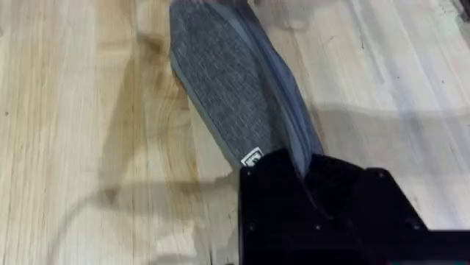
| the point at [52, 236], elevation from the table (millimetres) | 0 |
